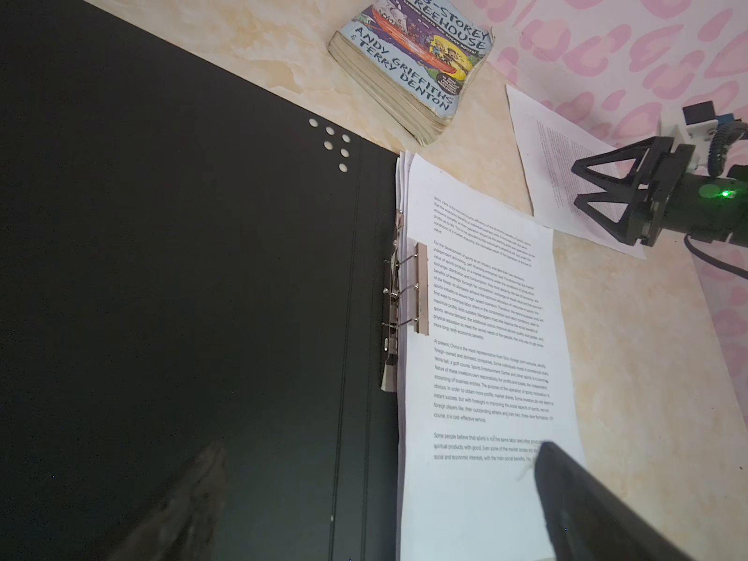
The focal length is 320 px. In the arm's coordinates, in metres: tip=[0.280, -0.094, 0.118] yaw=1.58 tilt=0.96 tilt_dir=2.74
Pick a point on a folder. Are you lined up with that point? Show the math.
Folder: at (135, 291)
Where the gripper would land if lowered straight down: (285, 439)
Gap right in the picture ≈ -0.085 m
Gap up in the picture ≈ 0.070 m
Picture right, in the arm's axes = (cos(yaw), sin(yaw)) = (cos(1.58), sin(1.58)) = (-0.009, 1.000)
Picture up, in the arm's axes = (-sin(yaw), cos(yaw)) = (-1.000, -0.009)
Move = gap right * picture right + gap up * picture up = -0.085 * (-0.009, 1.000) + 0.070 * (-1.000, -0.009) = (-0.069, -0.086) m
New position = tip + move = (0.280, -0.094) + (-0.069, -0.086) = (0.211, -0.180) m
Length of the move = sqrt((-0.069)^2 + (-0.086)^2) = 0.110 m
Lined up (within 0.02 m)? 0.110 >= 0.02, so no
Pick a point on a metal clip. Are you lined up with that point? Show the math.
Metal clip: at (419, 286)
Where the gripper would land if lowered straight down: (285, 439)
Gap right in the picture ≈ 0.084 m
Gap up in the picture ≈ 0.094 m
Picture right, in the arm's axes = (cos(yaw), sin(yaw)) = (cos(1.58), sin(1.58)) = (-0.009, 1.000)
Picture up, in the arm's axes = (-sin(yaw), cos(yaw)) = (-1.000, -0.009)
Move = gap right * picture right + gap up * picture up = 0.084 * (-0.009, 1.000) + 0.094 * (-1.000, -0.009) = (-0.095, 0.083) m
New position = tip + move = (0.280, -0.094) + (-0.095, 0.083) = (0.185, -0.011) m
Length of the move = sqrt((-0.095)^2 + 0.083^2) = 0.126 m
Lined up (within 0.02 m)? 0.126 >= 0.02, so no
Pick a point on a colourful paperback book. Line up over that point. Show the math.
Colourful paperback book: at (416, 63)
Where the gripper would land if lowered straight down: (285, 439)
Gap right in the picture ≈ 0.092 m
Gap up in the picture ≈ 0.321 m
Picture right, in the arm's axes = (cos(yaw), sin(yaw)) = (cos(1.58), sin(1.58)) = (-0.009, 1.000)
Picture up, in the arm's axes = (-sin(yaw), cos(yaw)) = (-1.000, -0.009)
Move = gap right * picture right + gap up * picture up = 0.092 * (-0.009, 1.000) + 0.321 * (-1.000, -0.009) = (-0.322, 0.089) m
New position = tip + move = (0.280, -0.094) + (-0.322, 0.089) = (-0.042, -0.005) m
Length of the move = sqrt((-0.322)^2 + 0.089^2) = 0.334 m
Lined up already (within 0.02 m)? 0.334 >= 0.02, so no
